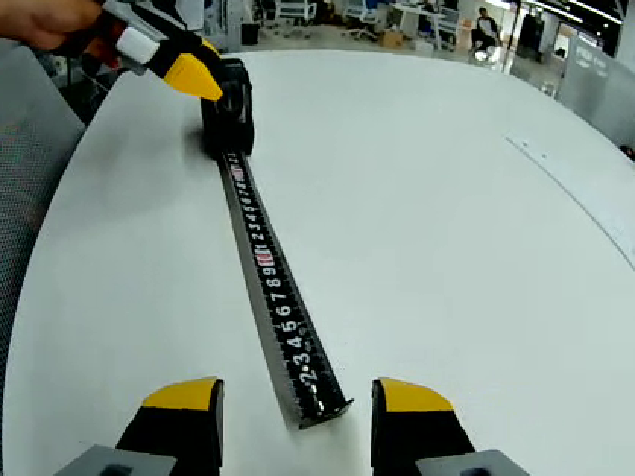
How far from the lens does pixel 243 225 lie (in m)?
0.210

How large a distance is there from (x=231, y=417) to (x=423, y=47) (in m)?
4.942

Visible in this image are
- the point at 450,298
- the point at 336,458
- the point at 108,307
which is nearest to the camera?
the point at 336,458

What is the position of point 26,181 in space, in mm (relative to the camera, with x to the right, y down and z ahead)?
(-295, -53, 223)

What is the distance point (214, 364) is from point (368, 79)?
1.595 feet

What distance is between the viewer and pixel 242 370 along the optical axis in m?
0.152

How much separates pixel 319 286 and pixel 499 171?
268 mm

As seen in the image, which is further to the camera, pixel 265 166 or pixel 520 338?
pixel 265 166

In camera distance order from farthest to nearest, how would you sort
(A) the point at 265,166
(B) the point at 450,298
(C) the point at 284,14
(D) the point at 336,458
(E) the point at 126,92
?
(C) the point at 284,14 → (E) the point at 126,92 → (A) the point at 265,166 → (B) the point at 450,298 → (D) the point at 336,458

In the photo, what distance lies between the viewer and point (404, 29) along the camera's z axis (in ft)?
13.039

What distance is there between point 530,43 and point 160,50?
609.1 centimetres

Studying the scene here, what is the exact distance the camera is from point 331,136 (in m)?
0.326

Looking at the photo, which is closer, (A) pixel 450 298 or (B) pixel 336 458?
(B) pixel 336 458

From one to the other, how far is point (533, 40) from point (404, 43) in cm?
247.8

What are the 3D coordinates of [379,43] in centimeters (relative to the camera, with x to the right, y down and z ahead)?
(91.0, -272.9, 389.4)

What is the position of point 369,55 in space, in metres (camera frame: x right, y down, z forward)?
(0.122, -0.404, 0.629)

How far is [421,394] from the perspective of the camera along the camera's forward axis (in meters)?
0.091

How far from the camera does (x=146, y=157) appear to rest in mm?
272

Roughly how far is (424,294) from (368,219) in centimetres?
7.3

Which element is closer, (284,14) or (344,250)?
(344,250)

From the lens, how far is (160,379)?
14.0 centimetres

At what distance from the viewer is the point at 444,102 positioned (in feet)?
1.503

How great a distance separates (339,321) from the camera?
0.589ft
